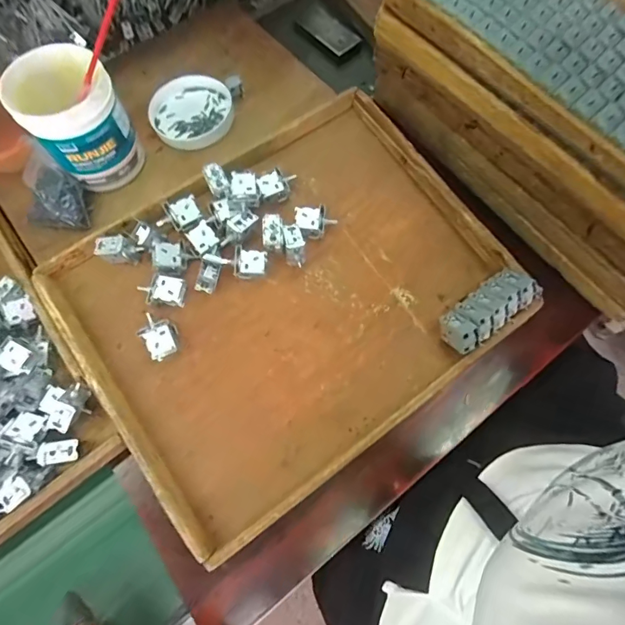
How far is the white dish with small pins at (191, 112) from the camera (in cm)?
62.7
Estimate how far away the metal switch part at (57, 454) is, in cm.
46.2
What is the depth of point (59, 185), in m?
0.509
